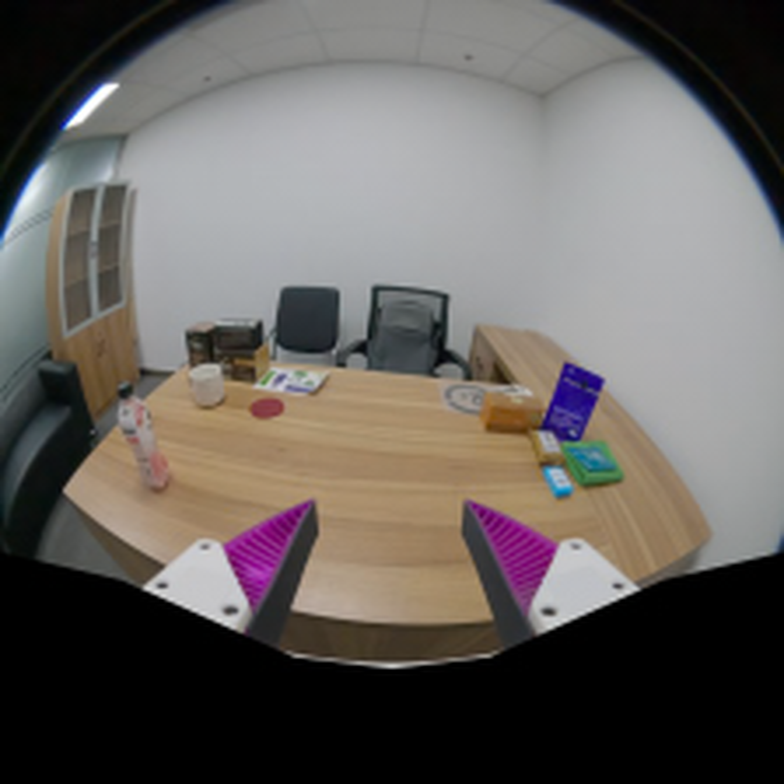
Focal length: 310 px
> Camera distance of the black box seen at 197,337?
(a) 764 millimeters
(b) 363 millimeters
a
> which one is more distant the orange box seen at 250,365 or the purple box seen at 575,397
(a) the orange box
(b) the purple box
a
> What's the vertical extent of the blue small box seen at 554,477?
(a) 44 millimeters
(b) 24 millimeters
b
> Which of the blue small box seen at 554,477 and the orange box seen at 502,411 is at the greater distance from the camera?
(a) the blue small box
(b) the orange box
b
